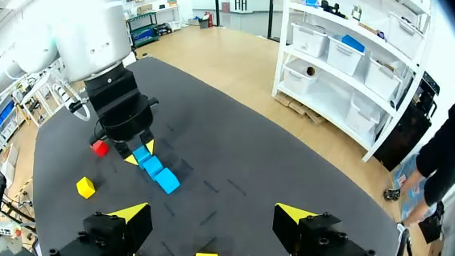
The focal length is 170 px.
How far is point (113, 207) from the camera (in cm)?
27.5
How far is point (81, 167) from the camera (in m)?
0.332
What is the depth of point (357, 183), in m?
0.958
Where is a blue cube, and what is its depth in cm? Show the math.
Position in the image: (166, 178)
Endpoints: (160, 172), (175, 189)
Size in the image = sqrt((175 - 160)**2 + (189 - 172)**2) = 23 px
Physical size ~ 4.0 cm
Depth = focal length * physical size / size in the image = 170 * 4.0 / 23 = 29.6 cm
